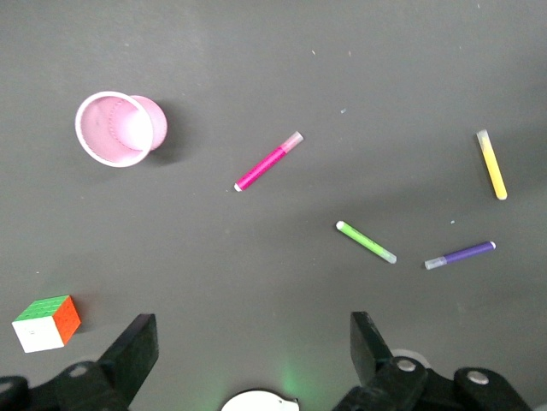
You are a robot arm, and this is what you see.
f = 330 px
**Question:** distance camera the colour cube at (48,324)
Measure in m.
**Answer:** 0.516 meters

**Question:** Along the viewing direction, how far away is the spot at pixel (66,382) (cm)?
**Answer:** 10.0 centimeters

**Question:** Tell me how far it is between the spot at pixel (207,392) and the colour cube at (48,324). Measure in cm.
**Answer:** 32.5 centimeters

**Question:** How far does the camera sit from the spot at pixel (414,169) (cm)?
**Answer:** 55.7 centimeters

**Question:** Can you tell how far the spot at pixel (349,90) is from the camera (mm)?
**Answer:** 506 millimeters

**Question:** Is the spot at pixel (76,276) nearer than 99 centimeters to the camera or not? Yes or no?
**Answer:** yes

